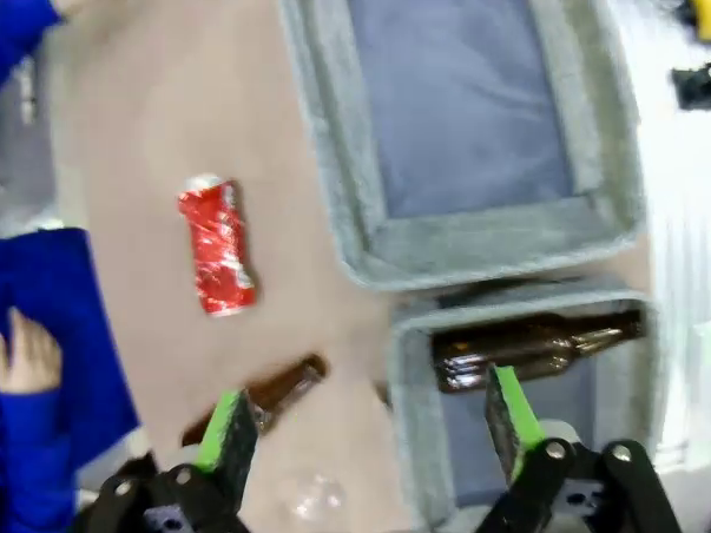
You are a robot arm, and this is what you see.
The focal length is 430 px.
Q: Guess how far the spot at pixel <613, 392> is from the lens. Report lengths in millimeters.
A: Around 351 millimeters.
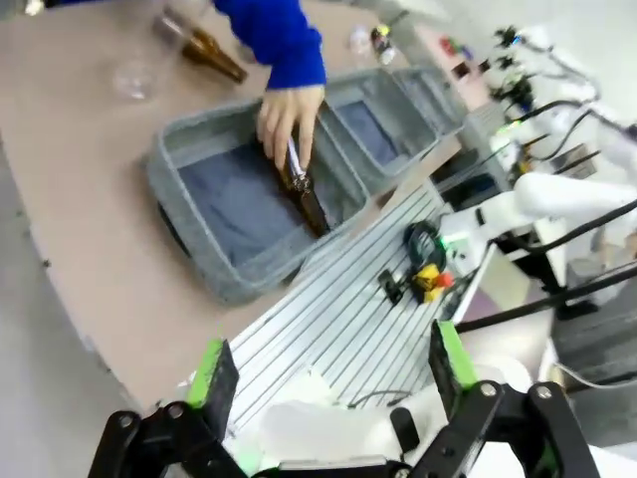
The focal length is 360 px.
Q: Guess how far the spot at pixel <209, 30> is from the lens. Report lengths in millimeters.
A: Around 583 millimeters.
